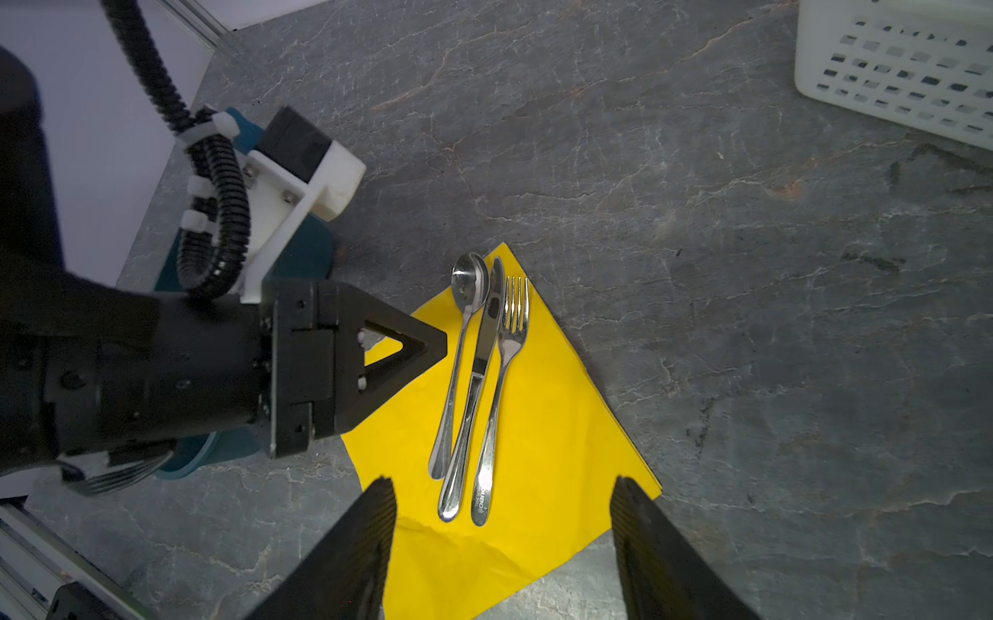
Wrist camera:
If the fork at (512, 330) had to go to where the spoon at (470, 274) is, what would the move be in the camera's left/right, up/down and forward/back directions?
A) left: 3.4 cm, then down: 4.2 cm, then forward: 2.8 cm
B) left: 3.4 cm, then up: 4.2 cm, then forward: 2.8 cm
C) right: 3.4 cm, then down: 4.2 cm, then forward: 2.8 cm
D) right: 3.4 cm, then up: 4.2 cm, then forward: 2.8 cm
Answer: B) left: 3.4 cm, then up: 4.2 cm, then forward: 2.8 cm
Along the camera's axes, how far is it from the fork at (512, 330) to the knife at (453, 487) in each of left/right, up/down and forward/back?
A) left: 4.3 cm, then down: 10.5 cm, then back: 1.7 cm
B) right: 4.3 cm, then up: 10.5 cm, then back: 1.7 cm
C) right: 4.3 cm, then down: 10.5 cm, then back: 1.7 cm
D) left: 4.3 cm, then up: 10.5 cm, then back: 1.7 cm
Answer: A) left: 4.3 cm, then down: 10.5 cm, then back: 1.7 cm
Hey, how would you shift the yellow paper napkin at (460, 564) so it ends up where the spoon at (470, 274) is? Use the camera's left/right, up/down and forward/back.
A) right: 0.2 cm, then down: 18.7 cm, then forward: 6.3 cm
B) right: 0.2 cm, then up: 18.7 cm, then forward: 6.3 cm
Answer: B) right: 0.2 cm, then up: 18.7 cm, then forward: 6.3 cm
